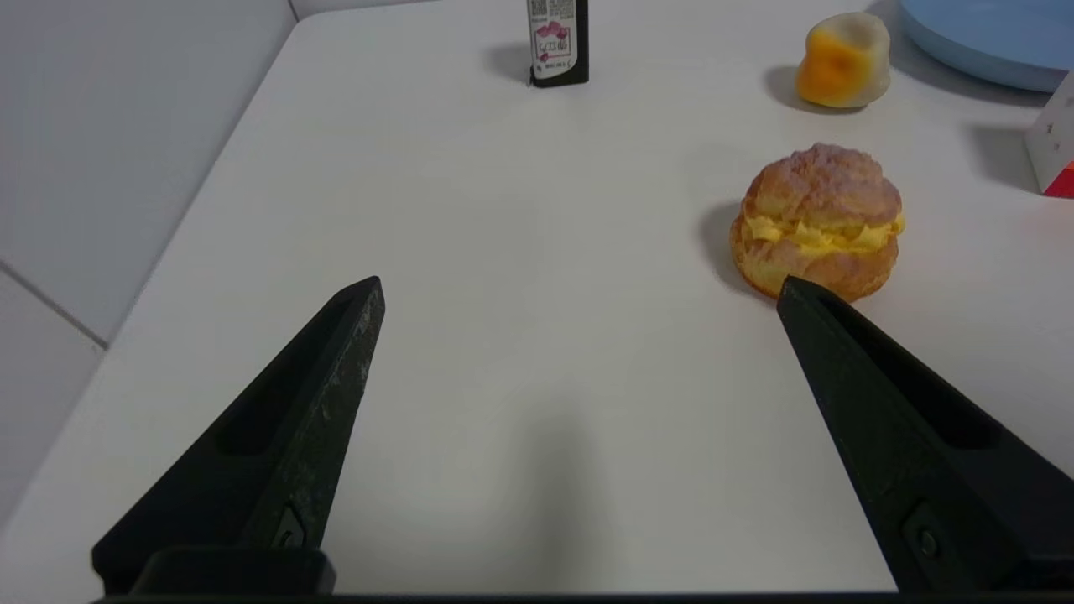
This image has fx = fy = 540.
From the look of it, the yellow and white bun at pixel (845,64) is 34 cm from the camera.
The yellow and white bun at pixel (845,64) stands 5 cm high.
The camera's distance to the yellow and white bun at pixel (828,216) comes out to 23 cm.
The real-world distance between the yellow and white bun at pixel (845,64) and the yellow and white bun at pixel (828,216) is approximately 17 cm.
